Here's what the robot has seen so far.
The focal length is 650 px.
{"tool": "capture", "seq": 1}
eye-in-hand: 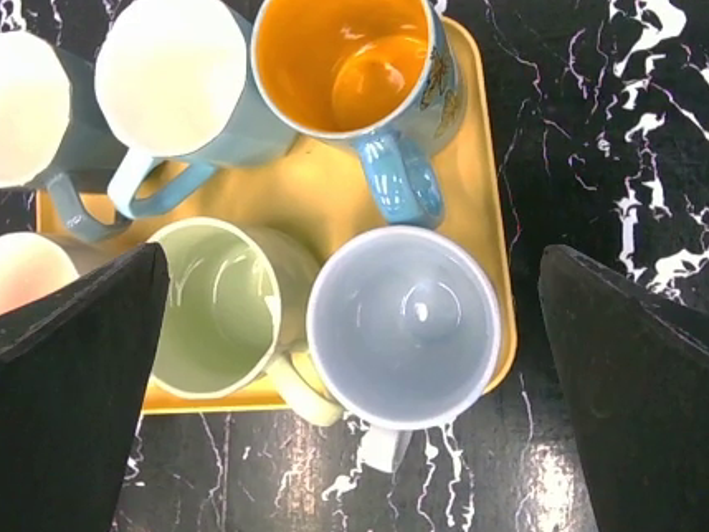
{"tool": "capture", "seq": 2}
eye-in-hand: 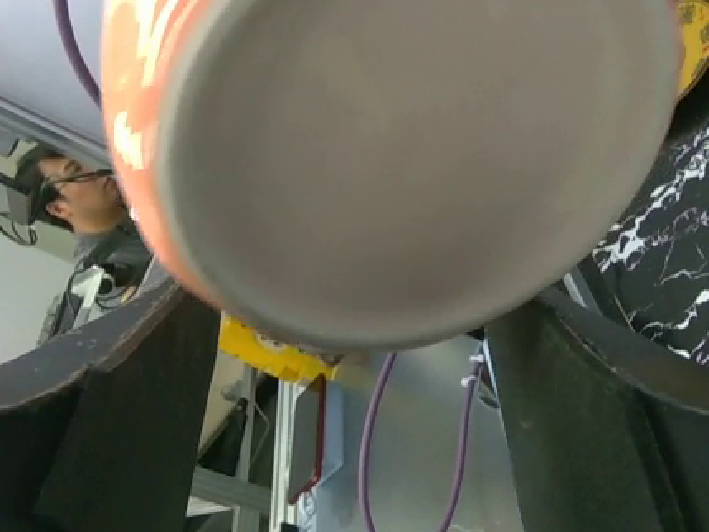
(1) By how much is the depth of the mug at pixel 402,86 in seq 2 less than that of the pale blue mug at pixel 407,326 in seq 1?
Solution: 27.2 centimetres
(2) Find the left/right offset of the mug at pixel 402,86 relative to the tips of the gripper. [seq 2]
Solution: right: 0.7 centimetres
